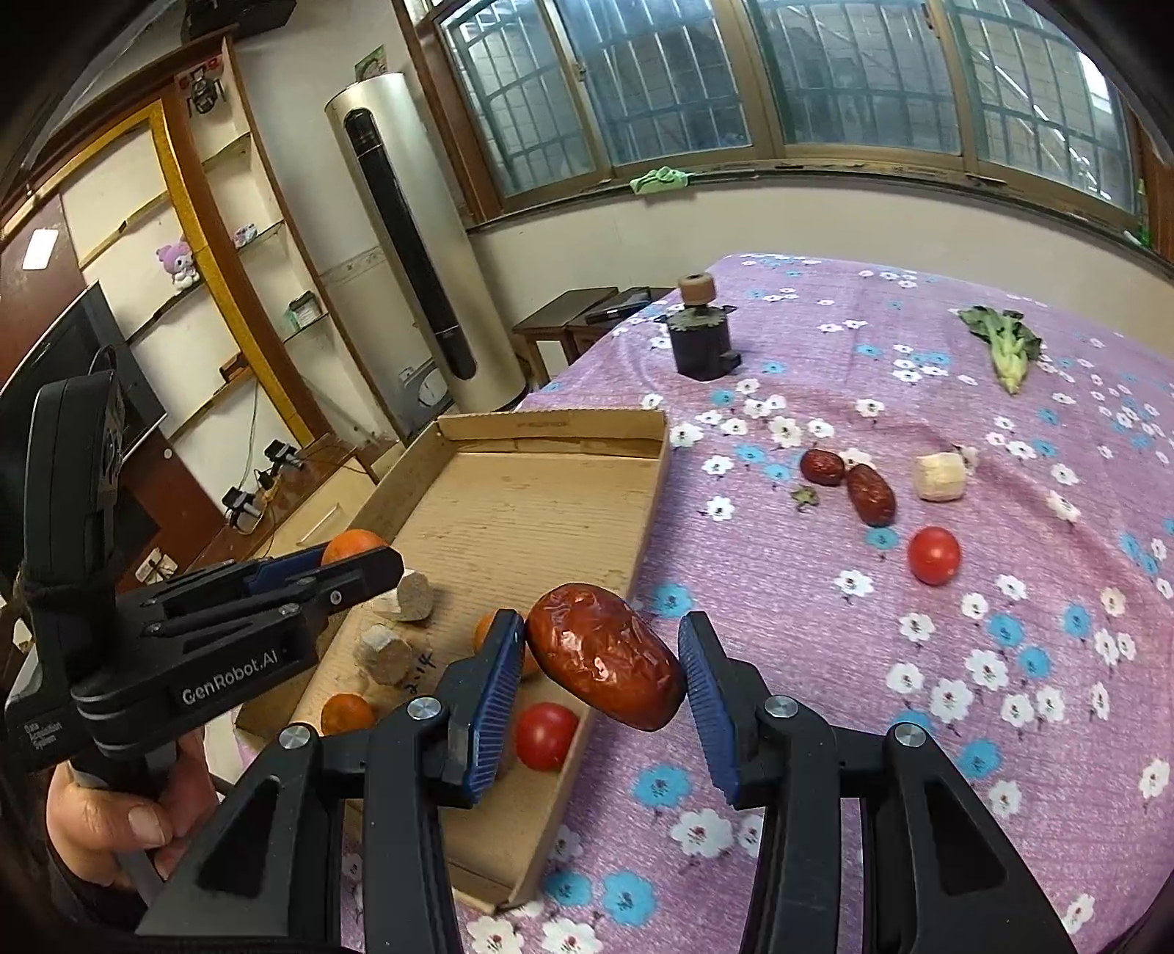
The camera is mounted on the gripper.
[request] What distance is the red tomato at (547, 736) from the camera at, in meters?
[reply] 0.176 meters
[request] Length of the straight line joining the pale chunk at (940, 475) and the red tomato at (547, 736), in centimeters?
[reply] 25.9 centimeters
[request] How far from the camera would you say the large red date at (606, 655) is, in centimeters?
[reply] 10.5 centimeters
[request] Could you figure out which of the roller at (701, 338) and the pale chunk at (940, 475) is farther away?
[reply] The roller
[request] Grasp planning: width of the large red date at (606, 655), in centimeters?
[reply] 2.7 centimeters
